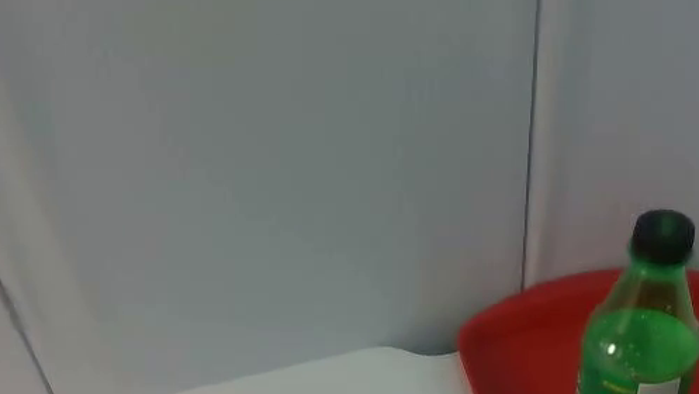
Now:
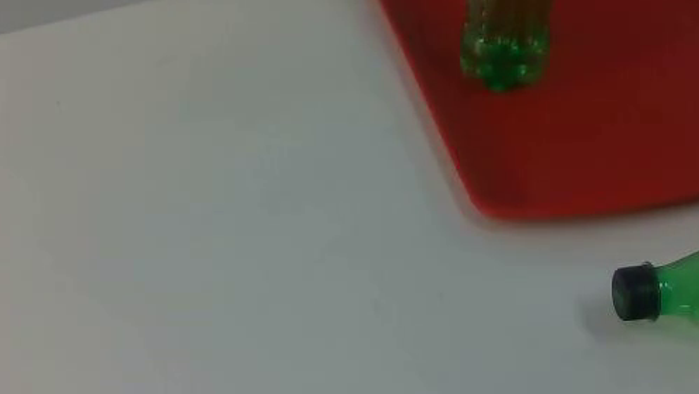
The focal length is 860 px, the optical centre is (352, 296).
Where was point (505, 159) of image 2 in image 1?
out of view
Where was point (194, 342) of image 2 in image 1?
out of view
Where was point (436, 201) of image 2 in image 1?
out of view
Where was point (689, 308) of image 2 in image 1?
out of view
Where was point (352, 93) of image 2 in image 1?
out of view
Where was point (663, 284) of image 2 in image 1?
out of view
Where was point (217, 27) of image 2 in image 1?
out of view
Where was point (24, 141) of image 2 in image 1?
out of view
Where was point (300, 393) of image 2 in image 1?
out of view
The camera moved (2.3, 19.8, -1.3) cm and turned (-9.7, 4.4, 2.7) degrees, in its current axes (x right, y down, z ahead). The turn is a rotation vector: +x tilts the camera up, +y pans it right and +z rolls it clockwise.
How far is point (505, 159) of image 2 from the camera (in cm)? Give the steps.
In image 1: out of view, so can't triangulate
Depth ≈ 57.5 cm
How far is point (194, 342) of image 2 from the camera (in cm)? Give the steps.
In image 1: out of view, so can't triangulate
Depth ≈ 49.6 cm
